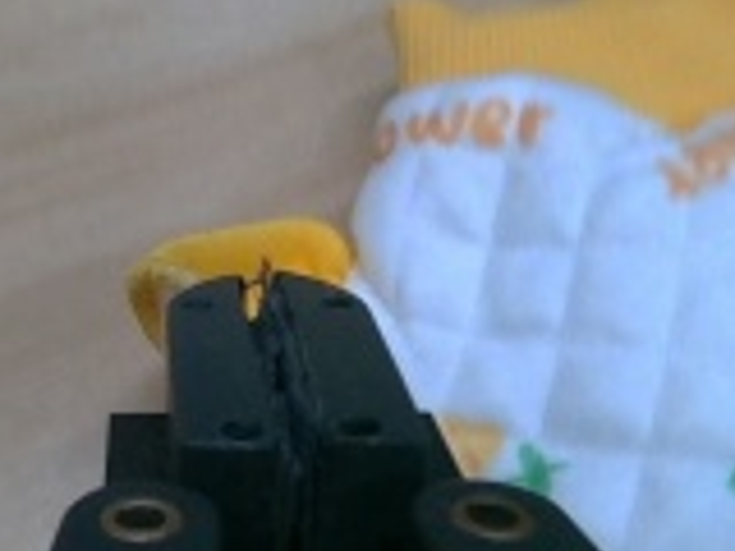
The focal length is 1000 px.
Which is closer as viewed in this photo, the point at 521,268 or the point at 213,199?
the point at 521,268

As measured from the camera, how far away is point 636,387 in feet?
0.381

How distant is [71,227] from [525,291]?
0.214ft

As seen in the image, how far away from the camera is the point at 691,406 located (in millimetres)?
114

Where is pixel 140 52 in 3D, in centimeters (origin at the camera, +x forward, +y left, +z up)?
(16.1, 3.7, 3.7)

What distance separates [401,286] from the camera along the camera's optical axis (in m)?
0.124

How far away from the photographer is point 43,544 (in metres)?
0.120

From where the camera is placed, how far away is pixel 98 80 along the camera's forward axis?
157mm

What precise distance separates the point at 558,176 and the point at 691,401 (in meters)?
0.031

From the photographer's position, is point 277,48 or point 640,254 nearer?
point 640,254

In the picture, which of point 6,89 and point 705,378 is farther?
point 6,89

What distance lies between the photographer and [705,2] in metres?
0.153

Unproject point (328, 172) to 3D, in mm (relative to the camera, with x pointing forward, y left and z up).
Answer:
(155, 6, 16)

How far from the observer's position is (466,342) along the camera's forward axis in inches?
4.85

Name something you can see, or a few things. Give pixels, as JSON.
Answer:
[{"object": "yellow cuff", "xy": [241, 254]}]

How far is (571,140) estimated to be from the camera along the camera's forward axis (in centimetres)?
13.2

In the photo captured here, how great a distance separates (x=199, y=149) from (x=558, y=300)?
0.201ft

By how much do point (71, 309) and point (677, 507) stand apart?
3.14 inches
